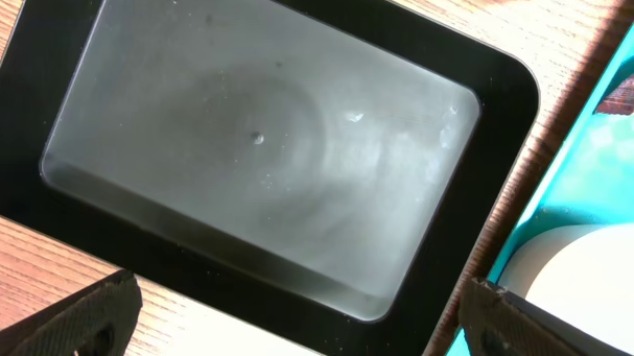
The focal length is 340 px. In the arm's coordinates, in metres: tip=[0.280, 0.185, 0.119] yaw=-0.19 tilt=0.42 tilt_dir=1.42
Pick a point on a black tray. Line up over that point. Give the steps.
Black tray: at (10, 189)
Spot straight below the gripper: (302, 213)
Gap right in the image: about -0.175 m
Gap up in the image: about 0.015 m
Image right, in the arm's axes = (cos(yaw), sin(yaw)) = (cos(-0.19), sin(-0.19)) = (0.982, -0.189)
Image up, in the arm's axes = (-sin(yaw), cos(yaw)) = (0.189, 0.982)
Move = gap right * image right + gap up * image up = -0.175 * (0.982, -0.189) + 0.015 * (0.189, 0.982) = (-0.169, 0.048) m
New position = tip + move = (0.280, 0.185) + (-0.169, 0.048) = (0.111, 0.233) m
Distance to move = sqrt((-0.169)^2 + 0.048^2) = 0.176 m
Lined up before moving (within 0.02 m)? 0.176 >= 0.02, so no
